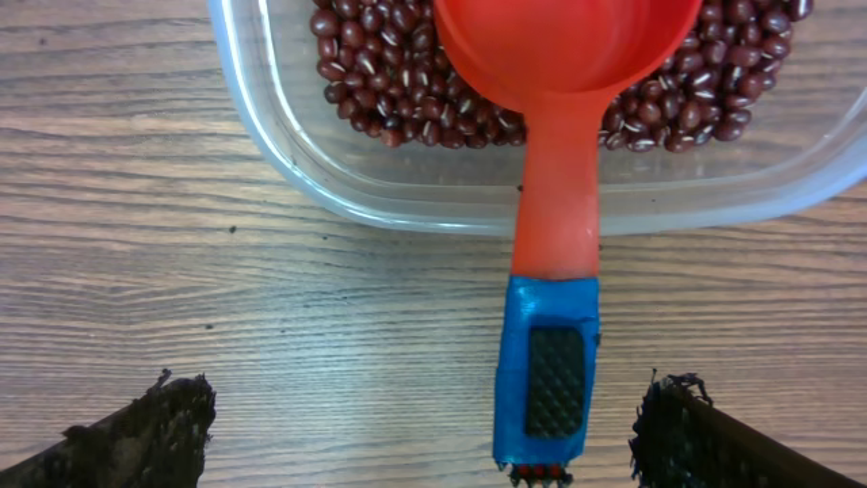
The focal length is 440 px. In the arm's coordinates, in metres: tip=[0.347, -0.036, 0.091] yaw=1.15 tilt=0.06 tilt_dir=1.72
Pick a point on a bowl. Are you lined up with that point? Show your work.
Bowl: at (805, 161)
Going straight down, the gripper lands at: (420, 233)
Offset right in the image ≈ 0.094 m
Offset up in the image ≈ 0.045 m
Image right, in the arm's axes = (cos(yaw), sin(yaw)) = (cos(1.15), sin(1.15)) = (0.408, 0.913)
Image up, in the arm's axes = (-sin(yaw), cos(yaw)) = (-0.913, 0.408)
Move = offset right × image right + offset up × image up = 0.094 × (0.408, 0.913) + 0.045 × (-0.913, 0.408) = (-0.003, 0.104) m
Target = tip + move = (0.347, -0.036) + (-0.003, 0.104) = (0.344, 0.068) m
Length of the move = √((-0.003)² + 0.104²) = 0.104 m
Lined up (within 0.02 m)? 0.104 ≥ 0.02, so no
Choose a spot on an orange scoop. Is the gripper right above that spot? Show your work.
Orange scoop: at (549, 54)
Going straight down, the gripper lands at: (420, 233)
Offset right in the image ≈ 0.033 m
Offset up in the image ≈ 0.069 m
Image right, in the arm's axes = (cos(yaw), sin(yaw)) = (cos(1.15), sin(1.15)) = (0.408, 0.913)
Image up, in the arm's axes = (-sin(yaw), cos(yaw)) = (-0.913, 0.408)
Move = offset right × image right + offset up × image up = 0.033 × (0.408, 0.913) + 0.069 × (-0.913, 0.408) = (-0.050, 0.058) m
Target = tip + move = (0.347, -0.036) + (-0.050, 0.058) = (0.297, 0.022) m
Length of the move = √((-0.050)² + 0.058²) = 0.077 m
Lined up (within 0.02 m)? 0.077 ≥ 0.02, so no
